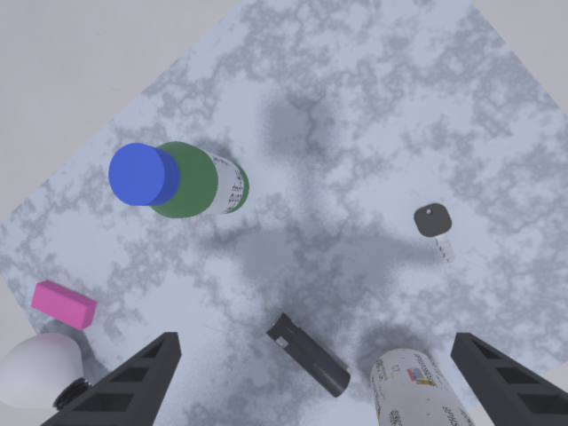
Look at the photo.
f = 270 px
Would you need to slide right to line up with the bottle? No
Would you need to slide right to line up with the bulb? No
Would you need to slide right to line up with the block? No
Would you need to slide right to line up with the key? Yes
